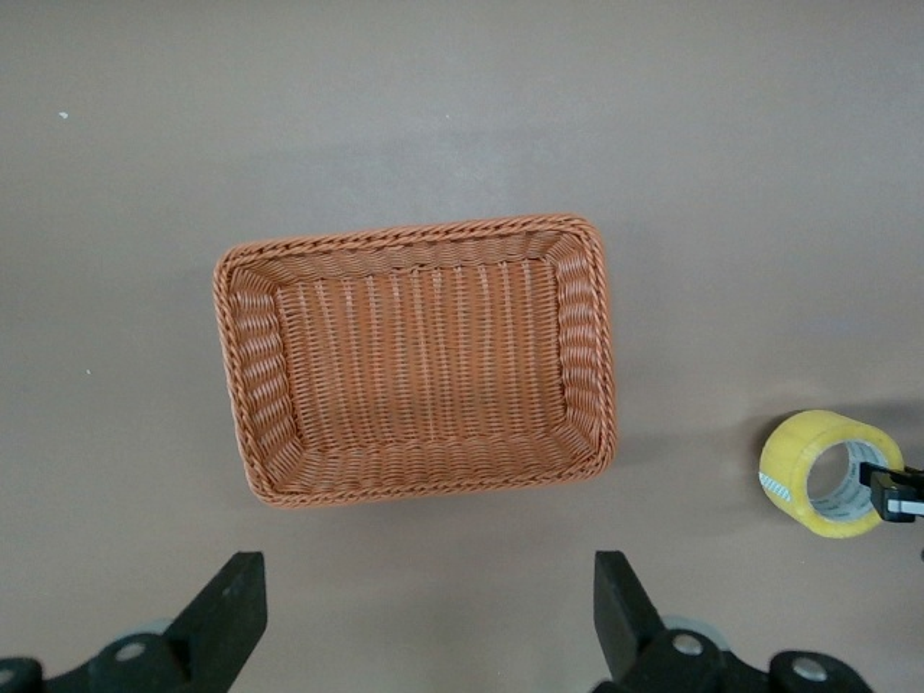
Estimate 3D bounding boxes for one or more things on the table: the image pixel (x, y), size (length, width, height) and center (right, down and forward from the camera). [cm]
1. brown wicker basket: [469, 355], [33.5, 24.0, 6.5], [-3.6, 1.3, 52.4] cm

